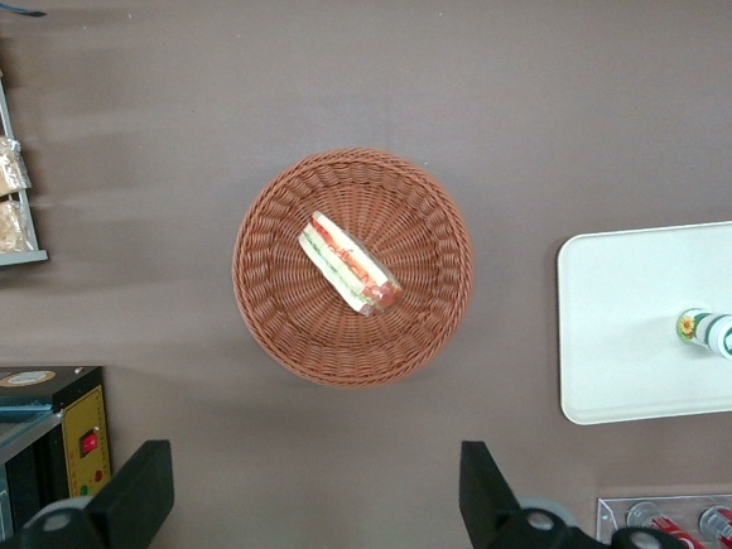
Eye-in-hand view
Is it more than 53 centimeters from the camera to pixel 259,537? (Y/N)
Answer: Y
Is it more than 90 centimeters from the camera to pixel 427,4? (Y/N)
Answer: N
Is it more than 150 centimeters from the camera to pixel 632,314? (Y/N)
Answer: N
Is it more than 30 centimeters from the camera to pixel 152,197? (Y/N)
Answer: Y
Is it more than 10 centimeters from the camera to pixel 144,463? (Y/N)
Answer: Y
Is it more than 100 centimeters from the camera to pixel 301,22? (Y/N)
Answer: N
